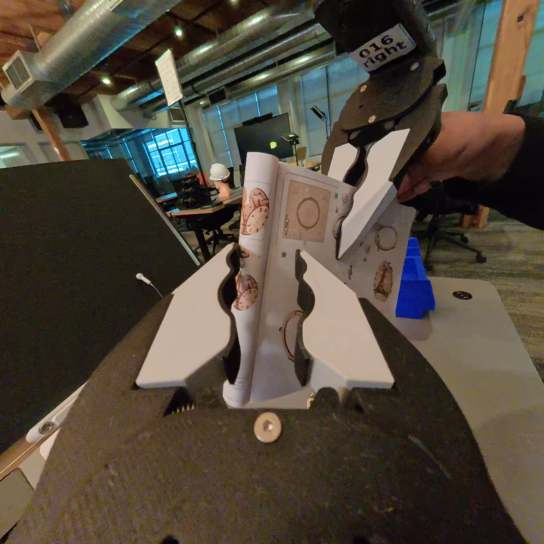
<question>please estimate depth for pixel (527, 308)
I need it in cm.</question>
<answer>131.8 cm</answer>
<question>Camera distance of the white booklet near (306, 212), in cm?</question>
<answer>15.4 cm</answer>
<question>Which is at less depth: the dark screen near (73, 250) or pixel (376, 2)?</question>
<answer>Pixel (376, 2)</answer>
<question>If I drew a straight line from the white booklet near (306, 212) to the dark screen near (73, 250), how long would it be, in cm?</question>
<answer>36.0 cm</answer>
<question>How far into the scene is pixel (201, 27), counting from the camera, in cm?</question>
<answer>403.6 cm</answer>
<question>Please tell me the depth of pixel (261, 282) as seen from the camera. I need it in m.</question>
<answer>0.142 m</answer>
